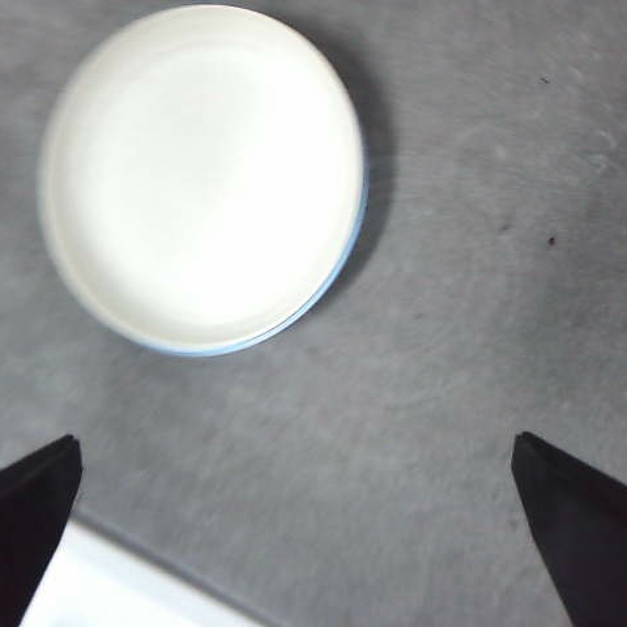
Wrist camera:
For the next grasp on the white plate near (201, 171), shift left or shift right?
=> Left.
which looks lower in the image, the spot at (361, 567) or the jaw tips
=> The spot at (361, 567).
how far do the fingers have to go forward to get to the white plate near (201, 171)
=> Approximately 279 millimeters.
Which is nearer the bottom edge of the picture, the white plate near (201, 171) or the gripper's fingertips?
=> The gripper's fingertips.
